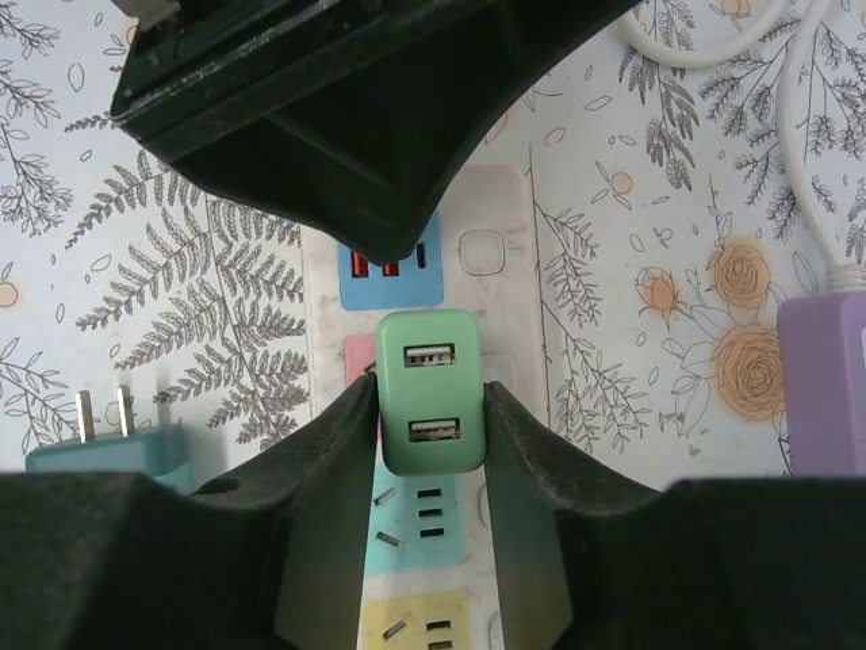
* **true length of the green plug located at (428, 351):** 39 mm
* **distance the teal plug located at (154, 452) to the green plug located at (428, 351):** 100 mm
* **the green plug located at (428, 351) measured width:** 25 mm
